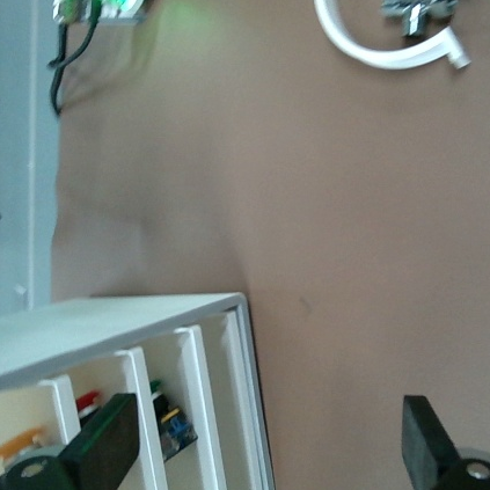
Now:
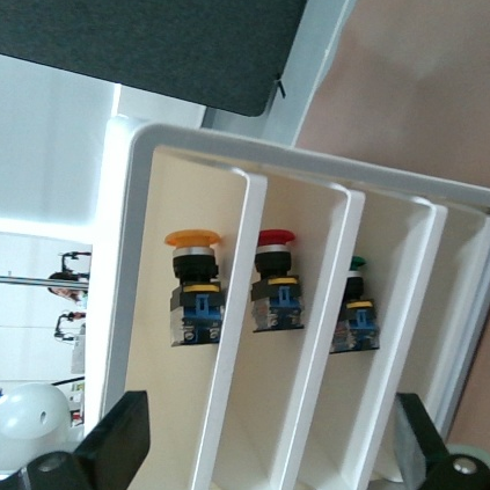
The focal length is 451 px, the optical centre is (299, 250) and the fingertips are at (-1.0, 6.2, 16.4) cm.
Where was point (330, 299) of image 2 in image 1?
[148, 425]
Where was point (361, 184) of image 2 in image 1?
[136, 341]
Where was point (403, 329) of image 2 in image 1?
[207, 416]
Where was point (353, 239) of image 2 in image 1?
[146, 379]
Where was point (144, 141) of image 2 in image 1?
out of view
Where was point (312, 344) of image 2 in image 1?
[149, 465]
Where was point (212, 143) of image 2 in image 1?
[17, 375]
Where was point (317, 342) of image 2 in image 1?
[152, 461]
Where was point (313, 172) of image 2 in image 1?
[99, 352]
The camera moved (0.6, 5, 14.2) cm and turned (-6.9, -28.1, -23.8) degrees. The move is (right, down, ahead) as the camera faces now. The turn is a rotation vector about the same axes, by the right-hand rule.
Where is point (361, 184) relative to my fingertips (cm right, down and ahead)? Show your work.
Same point in image 1: (136, 341)
Lens distortion: small
Without the rotation = (136, 341) rotated by (6.9, 28.1, 23.8) degrees = (349, 258)
Shift in y = 258 - 184 = 74 px
Pixels from centre = 258 - 250 = 8 px
Depth = (focal length × move down - pixels from centre × move ahead) / shift = (451 × 5 - 8 × 14.2) / 74 = (2255 - 113.6) / 74 = 2141.4 / 74 = 28.9 cm
Right of the camera = (x - centre x) × depth / focal length = (361 - 299) × 28.9 / 451 = 4.0 cm
Down from the camera = (y - centre y) × depth / focal length = (184 - 250) × 28.9 / 451 = -4.2 cm
Offset = (right, down, depth) - fingertips = (4.0, -4.2, 28.9) - (-1.0, 6.2, 16.4) = (5.0, -10.4, 12.5) cm
Between the fingers? no
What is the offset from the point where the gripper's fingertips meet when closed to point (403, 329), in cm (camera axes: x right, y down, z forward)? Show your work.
Same point in image 1: (207, 416)
Lens distortion: small, but the shift is too small to rely on once the turn is undone
Estimated depth ≈ 33.2 cm
Right of the camera = (x - centre x) × depth / focal length = (403 - 299) × 33.2 / 451 = 7.7 cm
Down from the camera = (y - centre y) × depth / focal length = (329 - 250) × 33.2 / 451 = 5.8 cm
Offset = (right, down, depth) - fingertips = (7.7, 5.8, 33.2) - (-1.0, 6.2, 16.4) = (8.7, -0.4, 16.8) cm
Between the fingers? no
